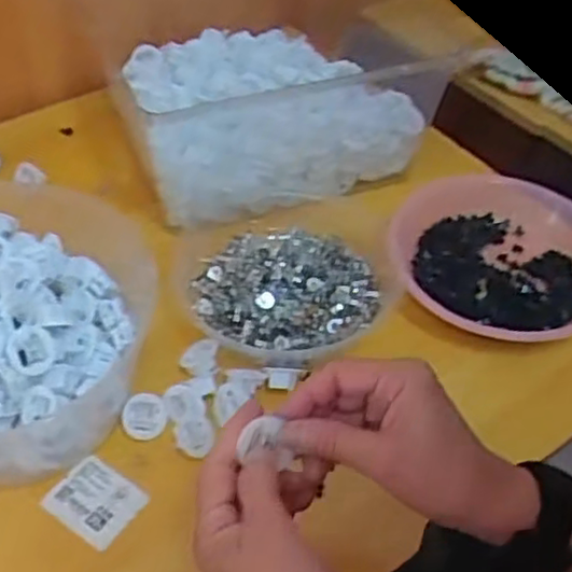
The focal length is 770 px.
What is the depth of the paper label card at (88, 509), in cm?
52.1
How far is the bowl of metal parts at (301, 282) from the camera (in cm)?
67.2
